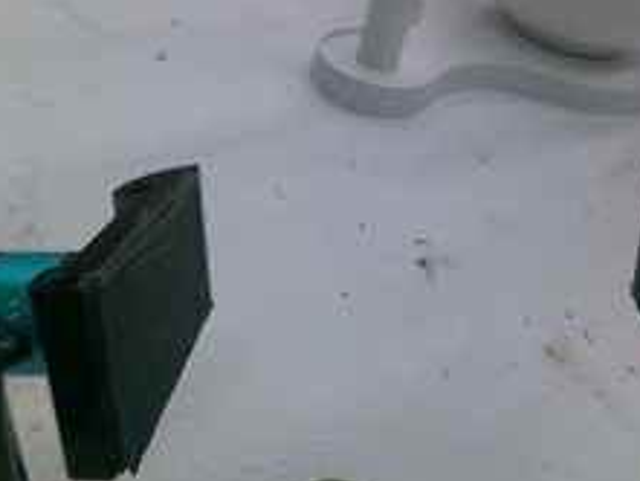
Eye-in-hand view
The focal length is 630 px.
Which lies at the greater depth: the spot at column 505, row 386 or the spot at column 366, row 241?
[A] the spot at column 366, row 241
[B] the spot at column 505, row 386
Answer: A
How far from the camera would you say the spot at column 70, row 401 is?
[A] 3.7 cm
[B] 15.5 cm
[C] 1.8 cm
[D] 7.6 cm
Answer: D
From where this photo was taken, how far away is the spot at column 143, row 59?
[A] 28.3 cm
[B] 44.5 cm
Answer: A
In terms of distance to the camera, which is greater: the spot at column 134, row 421 or the spot at column 279, row 244?
[A] the spot at column 134, row 421
[B] the spot at column 279, row 244
Answer: B
